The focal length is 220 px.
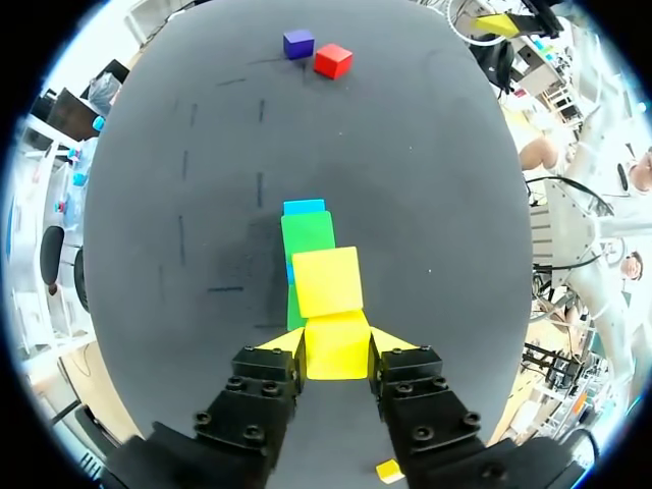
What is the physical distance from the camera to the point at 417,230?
200 mm

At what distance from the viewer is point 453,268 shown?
0.678 ft

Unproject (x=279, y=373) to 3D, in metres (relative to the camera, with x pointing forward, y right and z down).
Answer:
(0.065, -0.020, 0.044)

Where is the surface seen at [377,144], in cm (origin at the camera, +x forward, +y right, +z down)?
(19.6, 4.2, -10.6)

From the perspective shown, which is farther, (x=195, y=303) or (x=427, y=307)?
(x=427, y=307)

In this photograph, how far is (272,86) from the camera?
0.181m

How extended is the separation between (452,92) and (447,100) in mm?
30

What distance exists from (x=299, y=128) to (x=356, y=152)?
6.1 cm

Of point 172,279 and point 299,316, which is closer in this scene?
point 299,316

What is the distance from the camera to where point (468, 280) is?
0.210 meters

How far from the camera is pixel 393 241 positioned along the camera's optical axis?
0.644ft

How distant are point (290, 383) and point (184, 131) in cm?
25.3

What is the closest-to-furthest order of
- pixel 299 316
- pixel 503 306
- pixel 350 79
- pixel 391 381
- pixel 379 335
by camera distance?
pixel 391 381, pixel 379 335, pixel 299 316, pixel 350 79, pixel 503 306

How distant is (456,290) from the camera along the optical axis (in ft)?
0.680

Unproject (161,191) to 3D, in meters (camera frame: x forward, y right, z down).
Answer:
(0.162, -0.182, -0.060)

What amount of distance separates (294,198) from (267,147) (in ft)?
0.195

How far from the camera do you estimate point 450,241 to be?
0.206 meters

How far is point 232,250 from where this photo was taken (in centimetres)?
17.5

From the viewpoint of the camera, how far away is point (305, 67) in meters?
0.186

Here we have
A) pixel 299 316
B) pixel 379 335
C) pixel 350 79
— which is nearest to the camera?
pixel 379 335

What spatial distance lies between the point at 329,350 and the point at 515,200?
0.326 meters

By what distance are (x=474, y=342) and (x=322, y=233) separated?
240 mm

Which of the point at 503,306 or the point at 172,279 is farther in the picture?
the point at 503,306
